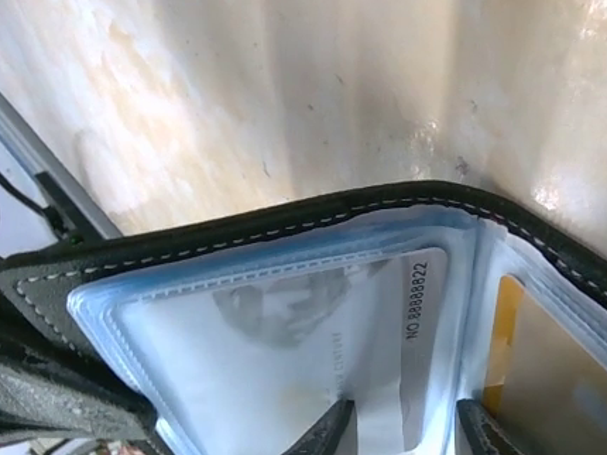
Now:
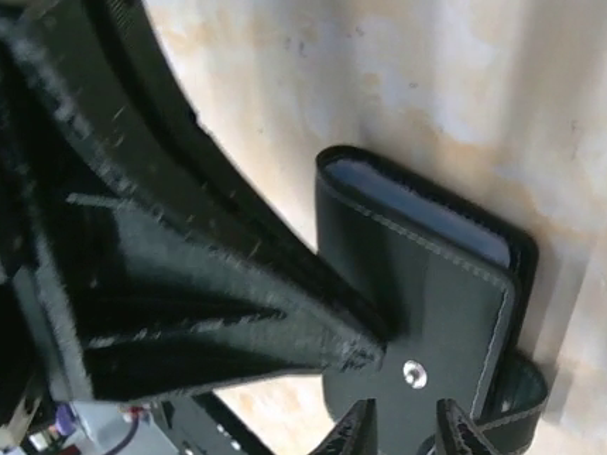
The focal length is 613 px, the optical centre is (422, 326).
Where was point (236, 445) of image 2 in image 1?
hidden
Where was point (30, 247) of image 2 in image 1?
out of view
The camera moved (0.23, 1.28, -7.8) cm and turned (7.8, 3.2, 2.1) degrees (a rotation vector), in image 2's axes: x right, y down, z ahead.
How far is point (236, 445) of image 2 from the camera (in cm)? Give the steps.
Match in image 1: hidden, so can't triangulate
Estimated depth ≈ 43.8 cm
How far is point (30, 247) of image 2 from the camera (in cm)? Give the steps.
Match in image 1: out of view, so can't triangulate
Estimated depth ≈ 12.3 cm
